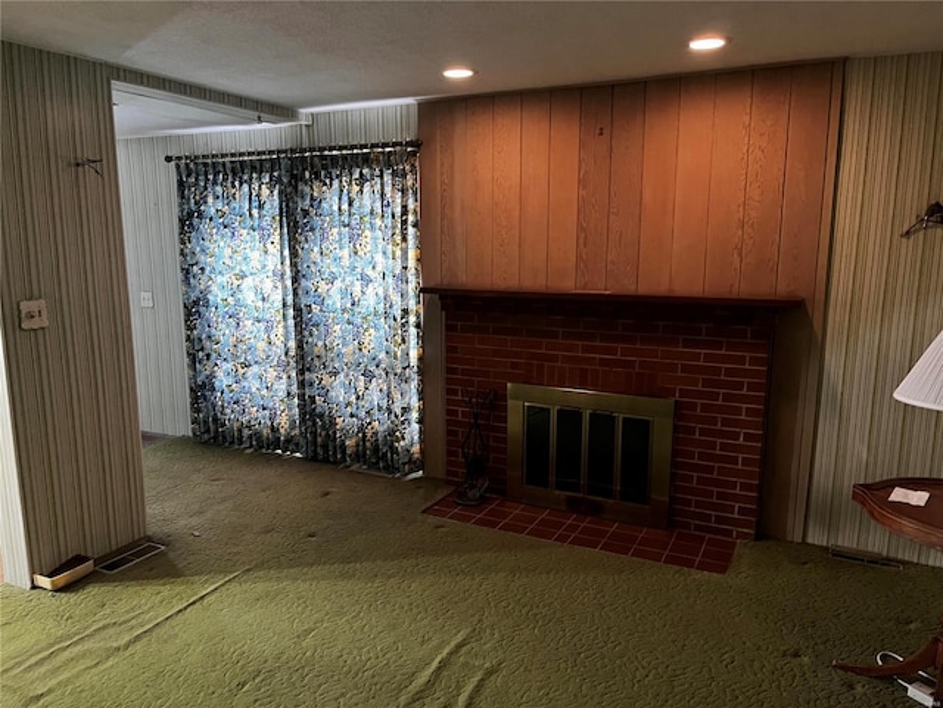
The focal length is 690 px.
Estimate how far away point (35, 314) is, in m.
2.779
